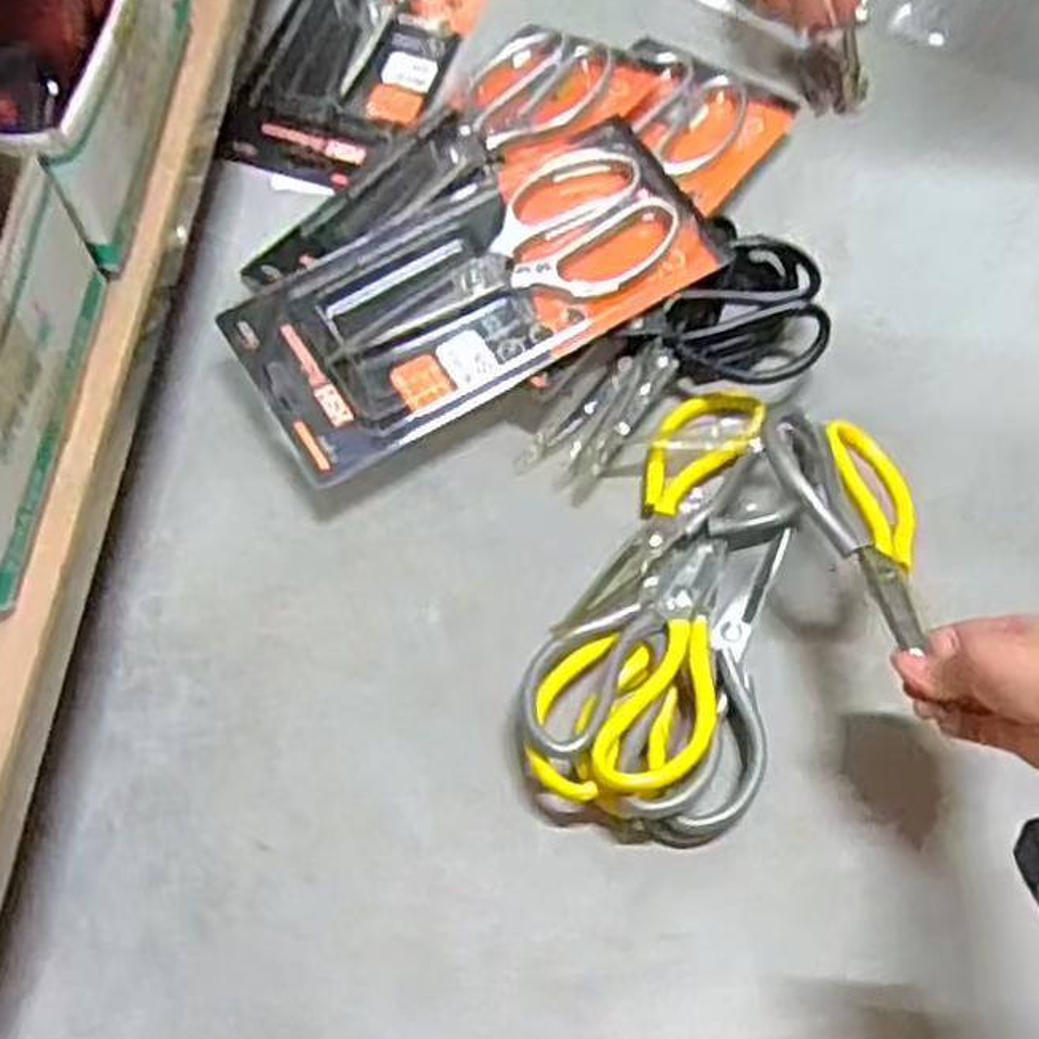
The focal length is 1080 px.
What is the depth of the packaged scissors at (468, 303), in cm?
63.9
